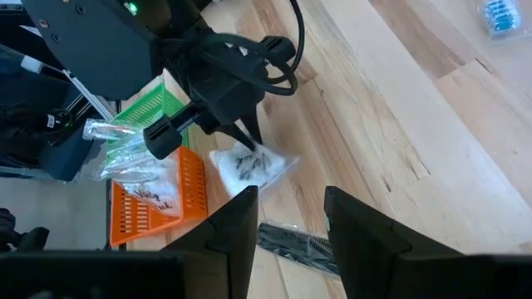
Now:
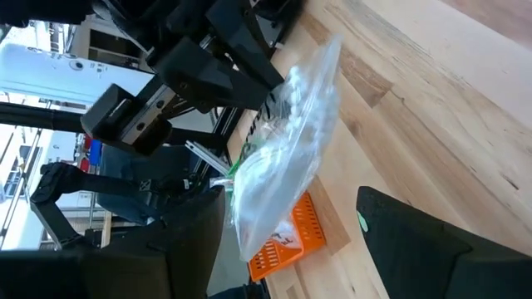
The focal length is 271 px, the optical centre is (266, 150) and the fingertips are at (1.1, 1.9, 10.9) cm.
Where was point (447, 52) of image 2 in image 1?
[370, 61]
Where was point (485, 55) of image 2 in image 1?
[399, 73]
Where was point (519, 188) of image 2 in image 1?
[391, 191]
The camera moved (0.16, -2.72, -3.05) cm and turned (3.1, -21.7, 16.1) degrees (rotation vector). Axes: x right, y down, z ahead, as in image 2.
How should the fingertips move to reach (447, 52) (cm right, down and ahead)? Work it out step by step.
Match in image 1: (370, 61)
Lens distortion: small
With the camera's turn undone = (370, 61) rotated by (-3.1, 21.7, -16.1) degrees = (472, 11)
Disparity in y = 11 - 52 = -41 px
Pixels from centre = 11 - 150 = -139 px
Depth = (focal length * move down - pixels from centre * move ahead) / disparity = (271 * (-2.72) - (-139) * (-3.05)) / (-41) = (-737.12 - 423.95) / (-41) = -1161.07 / (-41) = 28.3 cm
Right of the camera ≈ 19.2 cm
Down from the camera ≈ -10.4 cm
From the fingertips = (right, down, depth) - fingertips = (19.2, -10.4, 28.3) - (1.1, 1.9, 10.9) = (18.1, -12.3, 17.4) cm
Between the fingers? no
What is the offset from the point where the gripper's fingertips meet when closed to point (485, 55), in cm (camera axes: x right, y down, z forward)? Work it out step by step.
Match in image 1: (399, 73)
Lens distortion: small
With the camera's turn undone = (399, 73) rotated by (-3.1, 21.7, -16.1) degrees = (521, 8)
Disparity in y = 8 - 55 = -47 px
Pixels from centre = 8 - 150 = -142 px
Depth = (focal length * move down - pixels from centre * move ahead) / disparity = (271 * (-2.72) - (-142) * (-3.05)) / (-47) = (-737.12 - 433.1) / (-47) = -1170.22 / (-47) = 24.9 cm
Right of the camera ≈ 20.5 cm
Down from the camera ≈ -8.9 cm
From the fingertips = (right, down, depth) - fingertips = (20.5, -8.9, 24.9) - (1.1, 1.9, 10.9) = (19.4, -10.8, 14.0) cm
Between the fingers? no
